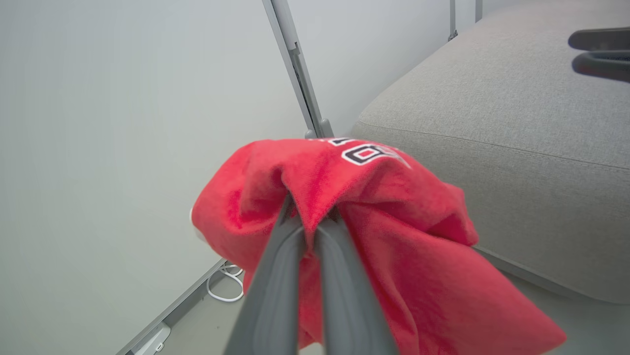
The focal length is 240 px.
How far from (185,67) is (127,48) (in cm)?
10.7

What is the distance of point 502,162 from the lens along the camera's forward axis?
34.6 cm

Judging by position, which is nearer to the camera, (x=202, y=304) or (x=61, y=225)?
(x=61, y=225)

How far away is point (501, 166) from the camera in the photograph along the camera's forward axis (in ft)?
1.138

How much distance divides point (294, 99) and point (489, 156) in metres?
0.542

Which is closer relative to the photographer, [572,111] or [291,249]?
[291,249]

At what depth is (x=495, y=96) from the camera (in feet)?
1.305

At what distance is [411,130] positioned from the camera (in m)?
0.454

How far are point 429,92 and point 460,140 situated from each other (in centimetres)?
14.9

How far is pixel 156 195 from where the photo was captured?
0.547m

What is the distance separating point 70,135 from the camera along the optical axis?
1.385 feet

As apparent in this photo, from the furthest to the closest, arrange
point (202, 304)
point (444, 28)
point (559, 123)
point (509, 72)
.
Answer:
point (444, 28) → point (202, 304) → point (509, 72) → point (559, 123)

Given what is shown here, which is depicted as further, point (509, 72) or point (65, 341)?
point (65, 341)

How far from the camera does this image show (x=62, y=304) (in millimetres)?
467

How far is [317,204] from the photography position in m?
0.081

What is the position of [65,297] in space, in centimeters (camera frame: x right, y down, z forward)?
(-52.1, 26.5, 46.7)

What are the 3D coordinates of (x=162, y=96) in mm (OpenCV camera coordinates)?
(-328, -157, 508)

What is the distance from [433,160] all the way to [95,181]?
2.130 ft

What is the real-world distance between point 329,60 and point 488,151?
59.0 cm

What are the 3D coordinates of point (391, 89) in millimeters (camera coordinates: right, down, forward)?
(192, -200, 600)

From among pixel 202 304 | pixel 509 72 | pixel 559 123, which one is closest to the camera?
pixel 559 123

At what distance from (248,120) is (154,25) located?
28.0 cm

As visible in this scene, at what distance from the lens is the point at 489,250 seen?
0.428m
